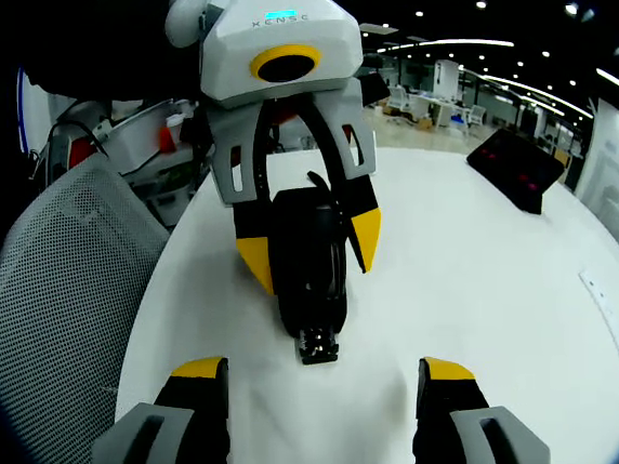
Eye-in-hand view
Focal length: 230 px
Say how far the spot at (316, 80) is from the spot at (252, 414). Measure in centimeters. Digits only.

19.7

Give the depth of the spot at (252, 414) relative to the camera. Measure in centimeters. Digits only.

11.0

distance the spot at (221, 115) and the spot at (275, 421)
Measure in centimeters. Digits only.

19.1

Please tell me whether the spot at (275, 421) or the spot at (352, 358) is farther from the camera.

spot at (352, 358)

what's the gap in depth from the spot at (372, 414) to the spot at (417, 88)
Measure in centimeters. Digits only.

421.2

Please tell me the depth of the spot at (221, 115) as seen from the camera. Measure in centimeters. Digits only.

11.8

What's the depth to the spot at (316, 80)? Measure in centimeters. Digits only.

9.7

